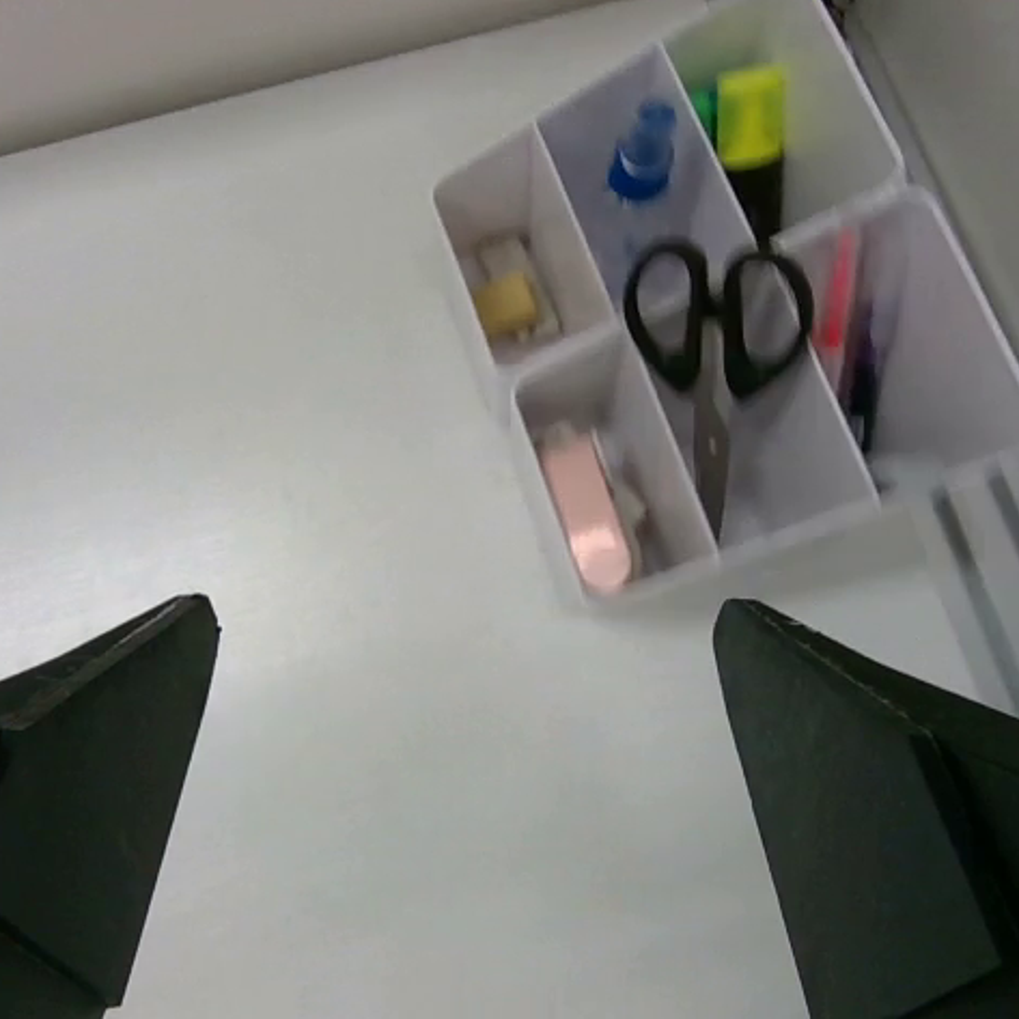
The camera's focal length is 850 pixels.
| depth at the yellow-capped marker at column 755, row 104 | 0.329 m. |
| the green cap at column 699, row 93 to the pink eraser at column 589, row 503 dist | 0.170 m. |
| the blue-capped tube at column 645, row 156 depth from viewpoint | 0.321 m. |
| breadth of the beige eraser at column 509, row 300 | 0.026 m. |
